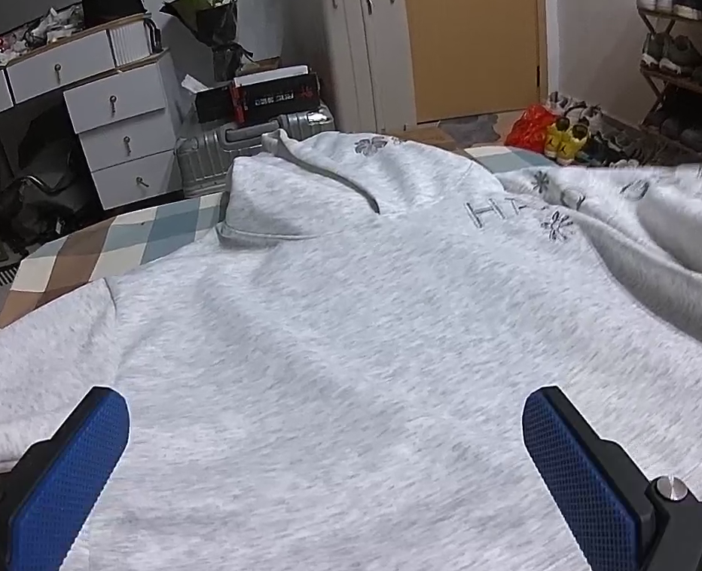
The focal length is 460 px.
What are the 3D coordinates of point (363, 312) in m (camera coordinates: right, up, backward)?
(0.009, -0.020, -0.336)

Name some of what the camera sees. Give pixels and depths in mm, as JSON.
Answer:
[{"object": "large light grey hoodie", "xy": [363, 348], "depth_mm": 306}, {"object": "suitcase", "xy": [355, 46], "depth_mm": 1248}]

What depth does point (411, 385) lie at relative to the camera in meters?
0.276

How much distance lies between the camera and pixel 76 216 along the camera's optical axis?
4.518 ft

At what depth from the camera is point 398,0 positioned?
1.199 metres

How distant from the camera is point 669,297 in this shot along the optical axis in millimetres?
288

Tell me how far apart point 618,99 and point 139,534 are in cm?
208.7

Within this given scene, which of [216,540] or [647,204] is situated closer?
[216,540]

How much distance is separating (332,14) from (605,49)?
48.13 inches

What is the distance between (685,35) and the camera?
100.7cm

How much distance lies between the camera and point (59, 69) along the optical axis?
105.9cm

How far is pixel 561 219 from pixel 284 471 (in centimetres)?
31.8

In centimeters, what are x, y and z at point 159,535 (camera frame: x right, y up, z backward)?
(-9.5, -12.8, -19.6)

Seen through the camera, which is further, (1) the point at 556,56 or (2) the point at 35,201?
(1) the point at 556,56

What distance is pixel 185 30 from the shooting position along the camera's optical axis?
4.523 ft

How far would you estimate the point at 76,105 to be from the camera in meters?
1.138

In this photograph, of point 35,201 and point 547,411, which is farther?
point 35,201

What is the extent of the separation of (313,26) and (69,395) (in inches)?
54.68
